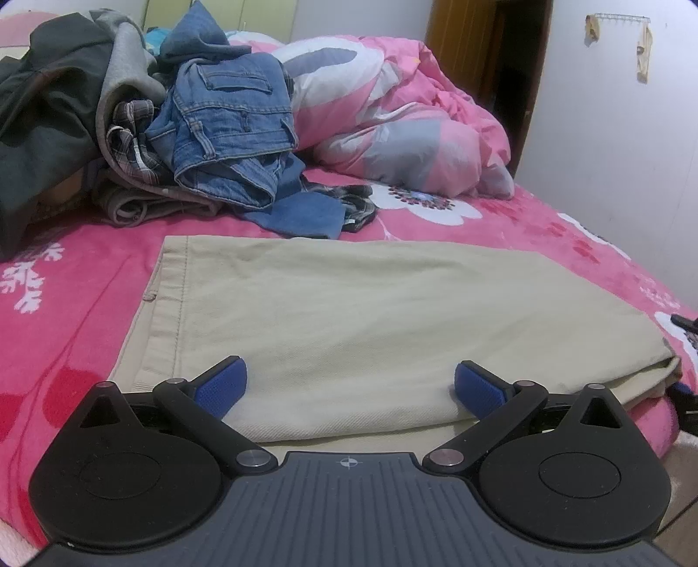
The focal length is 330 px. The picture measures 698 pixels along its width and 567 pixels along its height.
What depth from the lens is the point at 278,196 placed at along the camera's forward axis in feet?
1.441

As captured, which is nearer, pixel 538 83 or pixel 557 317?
pixel 557 317

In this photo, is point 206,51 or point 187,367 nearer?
point 187,367

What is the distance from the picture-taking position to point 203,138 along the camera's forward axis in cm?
32.7

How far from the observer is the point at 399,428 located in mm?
143

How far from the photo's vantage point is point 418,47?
0.826m

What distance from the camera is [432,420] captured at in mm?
144

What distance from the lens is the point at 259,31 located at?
1.607 m

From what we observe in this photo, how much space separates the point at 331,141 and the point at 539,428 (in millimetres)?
615

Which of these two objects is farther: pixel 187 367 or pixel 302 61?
pixel 302 61

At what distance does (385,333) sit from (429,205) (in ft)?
1.404

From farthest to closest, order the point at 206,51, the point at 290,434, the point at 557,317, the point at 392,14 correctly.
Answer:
the point at 392,14, the point at 206,51, the point at 557,317, the point at 290,434

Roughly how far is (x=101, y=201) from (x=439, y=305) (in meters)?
0.414

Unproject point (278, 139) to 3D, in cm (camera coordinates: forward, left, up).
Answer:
(42.1, 10.1, 20.8)

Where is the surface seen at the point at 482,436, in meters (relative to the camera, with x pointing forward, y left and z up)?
(0.068, -0.032, -0.036)

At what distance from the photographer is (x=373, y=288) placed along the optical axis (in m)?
0.226

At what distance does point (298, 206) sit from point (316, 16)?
2456mm

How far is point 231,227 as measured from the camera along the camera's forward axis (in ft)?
1.140

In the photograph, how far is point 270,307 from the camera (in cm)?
19.0

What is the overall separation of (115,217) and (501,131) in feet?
3.978

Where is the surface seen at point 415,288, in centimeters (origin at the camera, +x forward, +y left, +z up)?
(23.4, -4.8, -0.1)

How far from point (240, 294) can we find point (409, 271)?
129 millimetres

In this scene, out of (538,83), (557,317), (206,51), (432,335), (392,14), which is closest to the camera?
(432,335)
